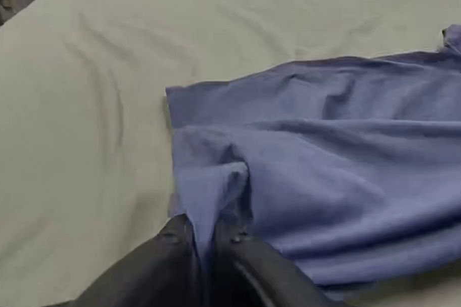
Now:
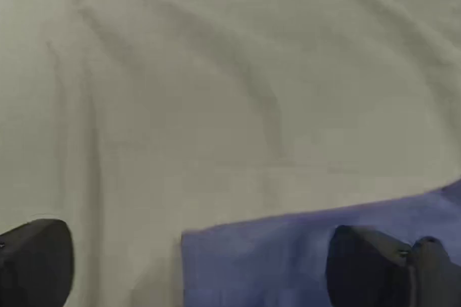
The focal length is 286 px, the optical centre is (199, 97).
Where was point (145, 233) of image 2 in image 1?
[141, 107]
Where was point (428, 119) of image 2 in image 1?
[263, 69]
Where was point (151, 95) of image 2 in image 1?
[140, 68]
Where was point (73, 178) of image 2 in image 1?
[107, 96]
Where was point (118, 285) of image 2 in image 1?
[130, 122]
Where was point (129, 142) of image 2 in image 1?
[132, 83]
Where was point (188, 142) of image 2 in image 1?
[158, 81]
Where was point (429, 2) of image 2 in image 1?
[290, 25]
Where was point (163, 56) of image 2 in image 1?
[145, 54]
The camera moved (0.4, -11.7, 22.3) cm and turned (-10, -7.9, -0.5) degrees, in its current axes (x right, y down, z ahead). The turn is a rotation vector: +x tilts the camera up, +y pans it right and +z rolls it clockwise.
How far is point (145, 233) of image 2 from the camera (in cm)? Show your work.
Same point in image 1: (141, 107)
Lens distortion: too large to triangulate
Estimated depth ~ 12.9 cm
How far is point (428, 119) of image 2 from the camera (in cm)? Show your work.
Same point in image 1: (263, 69)
Lens distortion: too large to triangulate
Estimated depth ~ 13.6 cm
